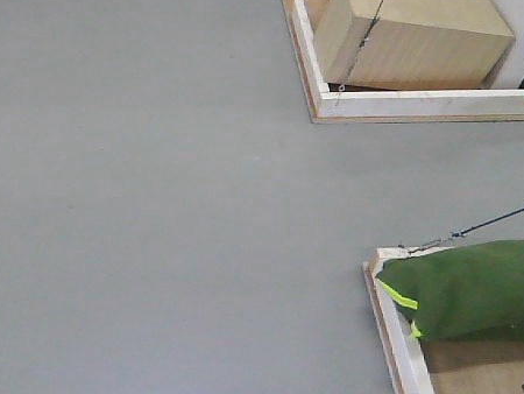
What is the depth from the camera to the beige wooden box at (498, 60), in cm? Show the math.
Edges: (482, 86), (515, 35)
True span ~ 18.4 cm
Apparent span = sqrt((515 - 482)**2 + (86 - 35)**2) = 61 px
Focal length ~ 570 px
Distance from the camera = focal length * true span / apparent span = 570 * 18.4 / 61 = 171.9 cm
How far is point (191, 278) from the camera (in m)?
1.461
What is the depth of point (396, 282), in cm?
127.7
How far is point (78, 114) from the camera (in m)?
1.840
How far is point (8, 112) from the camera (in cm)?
186.0
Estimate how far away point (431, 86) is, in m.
1.786
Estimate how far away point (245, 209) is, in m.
1.589
